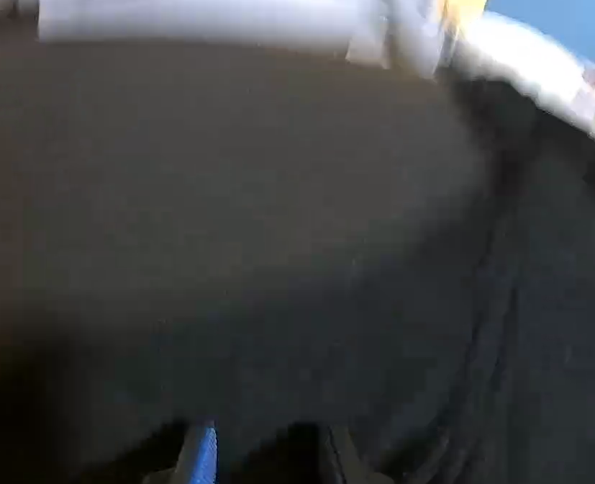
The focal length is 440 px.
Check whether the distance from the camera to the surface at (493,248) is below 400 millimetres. yes
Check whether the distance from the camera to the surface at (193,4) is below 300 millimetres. no
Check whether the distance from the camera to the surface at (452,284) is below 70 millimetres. no
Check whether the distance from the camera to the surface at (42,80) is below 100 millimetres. no
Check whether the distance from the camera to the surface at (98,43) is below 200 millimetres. no
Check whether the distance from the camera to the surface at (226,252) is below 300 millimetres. yes
